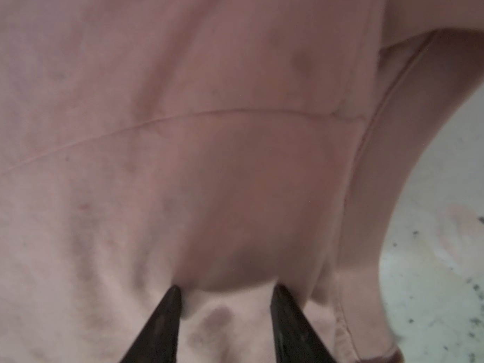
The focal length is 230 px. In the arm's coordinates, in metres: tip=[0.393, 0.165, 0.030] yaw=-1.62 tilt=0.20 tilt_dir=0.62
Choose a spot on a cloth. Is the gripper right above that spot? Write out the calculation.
Cloth: pixel (171, 113)
Spot straight below the gripper: (223, 300)
Gap right in the picture ~ -0.018 m
Gap up in the picture ~ 0.068 m
Picture right, in the arm's axes = (cos(yaw), sin(yaw)) = (cos(-1.62), sin(-1.62)) = (-0.049, -0.999)
Picture up, in the arm's axes = (-sin(yaw), cos(yaw)) = (0.999, -0.049)
Move = gap right * picture right + gap up * picture up = -0.018 * (-0.049, -0.999) + 0.068 * (0.999, -0.049) = (0.069, 0.015) m
Goal = tip + move = (0.393, 0.165) + (0.069, 0.015) = (0.462, 0.180) m
Length of the move = sqrt(0.069**2 + 0.015**2) = 0.071 m
Lined up (within 0.02 m)? 0.071 >= 0.02, so no
